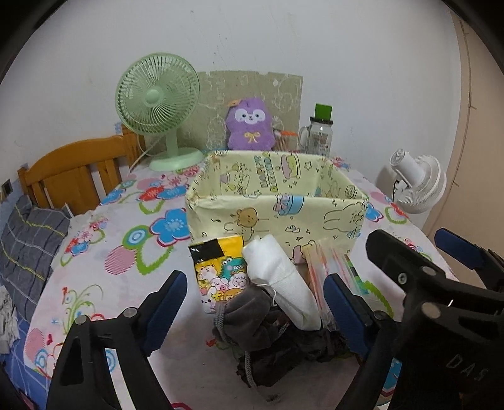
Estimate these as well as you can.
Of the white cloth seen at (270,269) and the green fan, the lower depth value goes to the white cloth.
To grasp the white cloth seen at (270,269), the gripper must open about 27 millimeters.
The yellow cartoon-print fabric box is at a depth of 178 millimeters.
